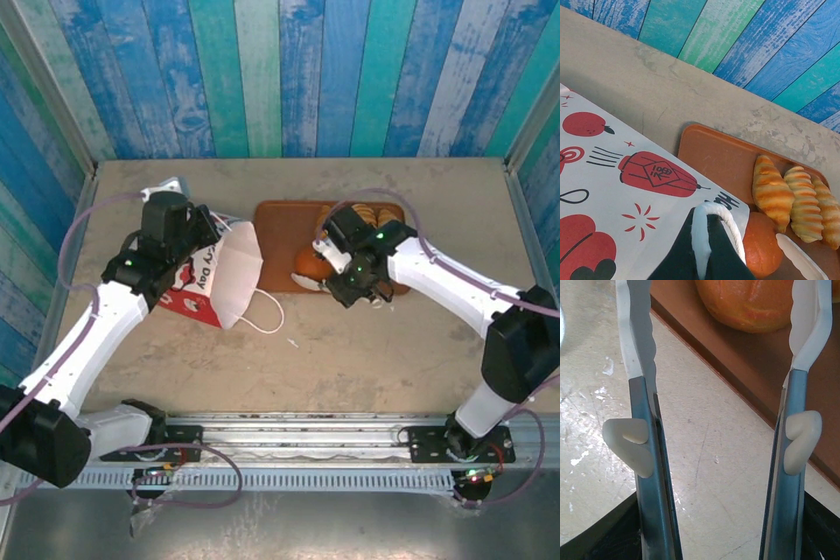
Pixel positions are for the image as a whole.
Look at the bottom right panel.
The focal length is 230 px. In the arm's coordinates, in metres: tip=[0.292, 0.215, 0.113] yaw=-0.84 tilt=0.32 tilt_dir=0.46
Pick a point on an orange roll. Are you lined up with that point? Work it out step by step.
Orange roll: pixel (751, 303)
Spot straight below the gripper: (709, 435)
Error right in the image ≈ 0.027 m
Error up in the image ≈ 0.096 m
Image right, in the arm's axes = (cos(yaw), sin(yaw)) = (cos(-0.84), sin(-0.84)) = (0.667, -0.745)
Image up, in the arm's axes = (-sin(yaw), cos(yaw)) = (0.745, 0.667)
Move = error right * image right + error up * image up = 0.027 * (0.667, -0.745) + 0.096 * (0.745, 0.667) = (0.090, 0.044) m
New position = tip + move = (0.292, 0.215) + (0.090, 0.044) = (0.382, 0.259) m
Distance to move = sqrt(0.090^2 + 0.044^2) = 0.100 m
Lined up (within 0.02 m)? 0.100 >= 0.02, so no
